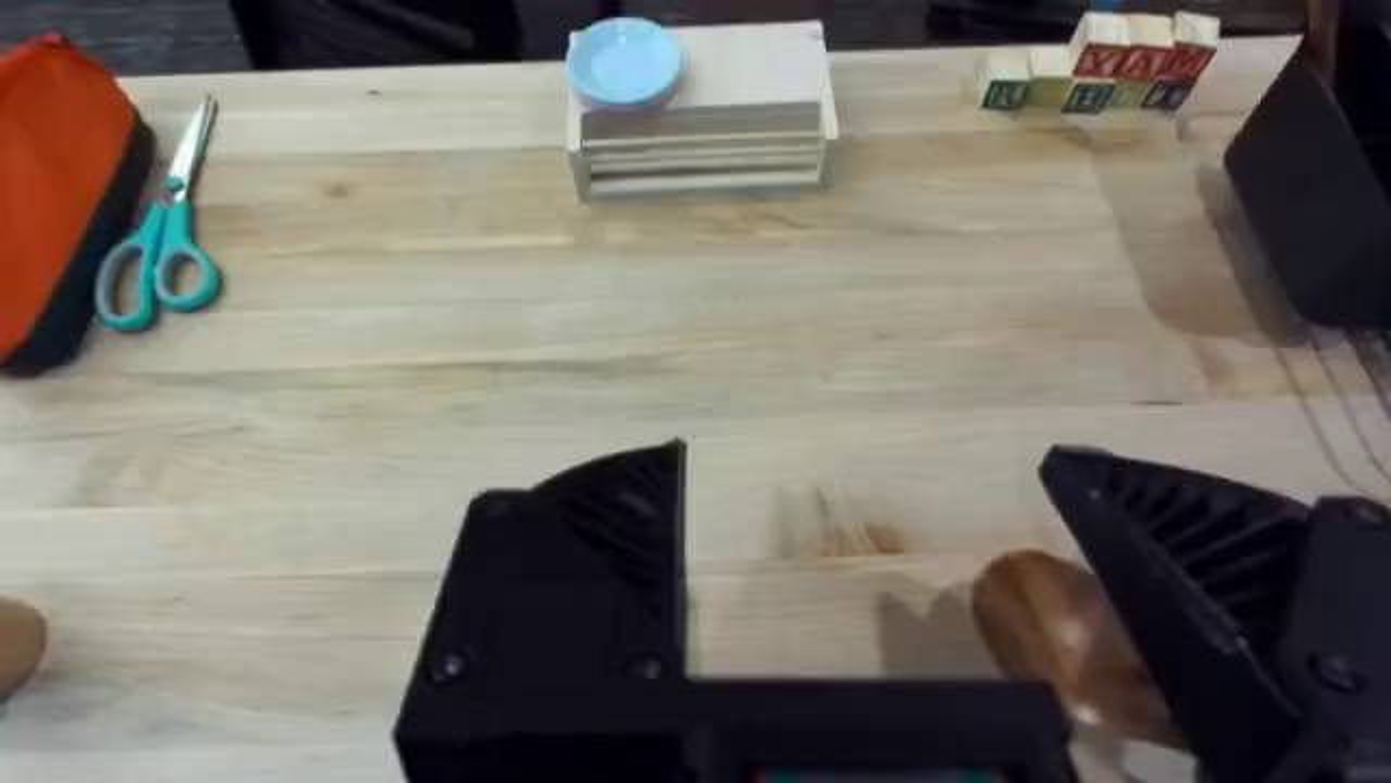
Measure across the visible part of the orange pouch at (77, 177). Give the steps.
Physical span: about 21.6 cm
Edges: (77, 51), (77, 351)
Apparent span = 351 - 51 = 300 px
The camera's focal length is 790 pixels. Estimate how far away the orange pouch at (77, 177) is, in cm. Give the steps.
Depth = focal length * physical span / apparent span = 790 * 21.6 / 300 = 56.9 cm
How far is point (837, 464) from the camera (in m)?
0.49
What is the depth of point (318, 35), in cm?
112.5
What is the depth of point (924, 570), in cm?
46.1
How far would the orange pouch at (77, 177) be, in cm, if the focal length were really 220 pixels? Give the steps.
Depth = focal length * physical span / apparent span = 220 * 21.6 / 300 = 15.8 cm
